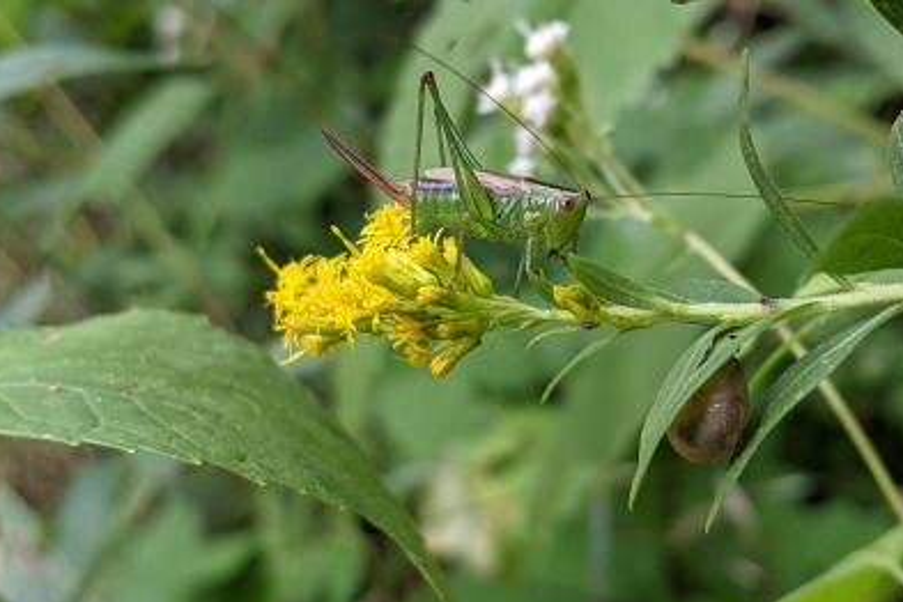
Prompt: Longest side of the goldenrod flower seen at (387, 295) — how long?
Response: 20 mm or so.

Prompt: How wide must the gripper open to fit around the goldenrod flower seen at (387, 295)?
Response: Looks like 11 mm.

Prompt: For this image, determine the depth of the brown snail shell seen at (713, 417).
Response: The depth is 124 mm.

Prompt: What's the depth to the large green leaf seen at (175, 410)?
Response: The camera is 138 mm from the large green leaf seen at (175, 410).

